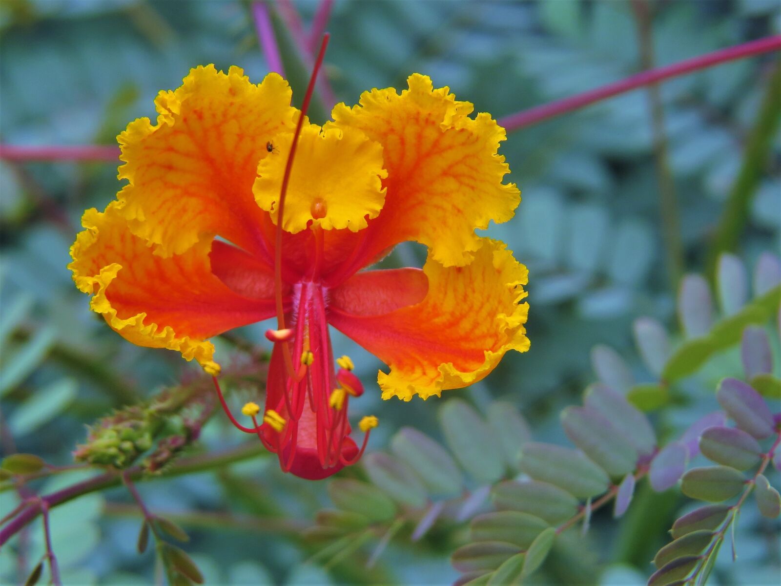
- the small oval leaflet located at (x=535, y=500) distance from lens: 0.141 m
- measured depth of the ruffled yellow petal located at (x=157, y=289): 0.140 m
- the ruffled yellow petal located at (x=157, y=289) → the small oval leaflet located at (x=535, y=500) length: 0.050 m
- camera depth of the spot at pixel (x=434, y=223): 0.141 m
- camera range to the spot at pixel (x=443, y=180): 0.139 m
